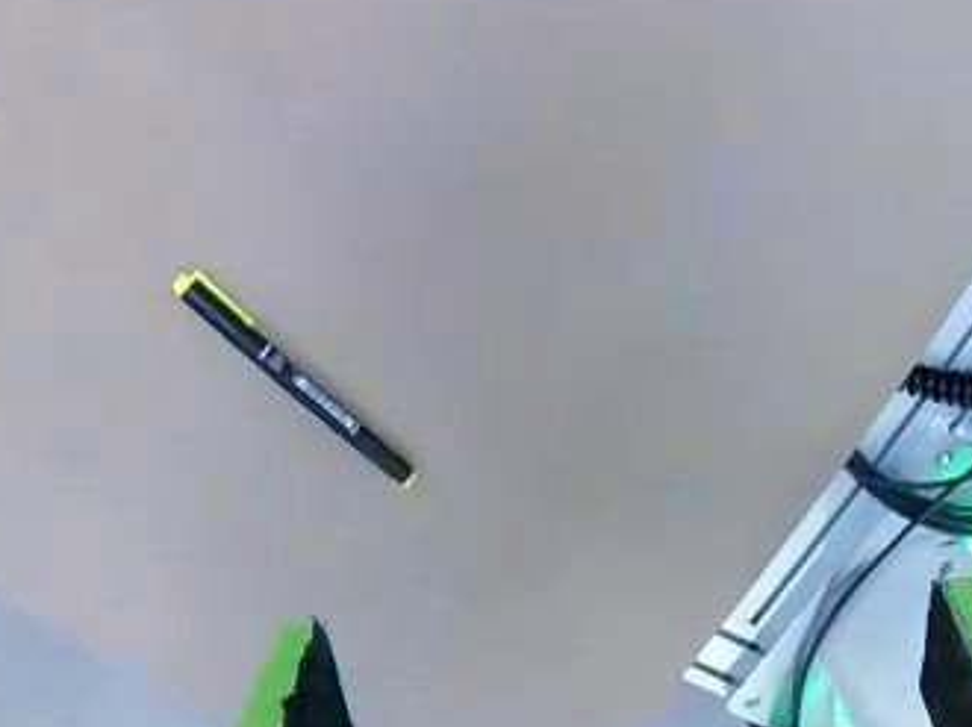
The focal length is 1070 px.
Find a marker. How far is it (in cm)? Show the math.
Pixel: (195, 286)
Opposite edges: (180, 275), (411, 480)
Size in pixels = √((411 − 180)² + (480 − 275)²) = 309 px
True size ≈ 13.5 cm
Distance = focal length × true size / size in pixels = 1070 × 13.5 / 309 = 46.7 cm
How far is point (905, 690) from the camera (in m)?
0.566
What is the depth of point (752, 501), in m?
0.479
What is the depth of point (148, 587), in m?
0.484
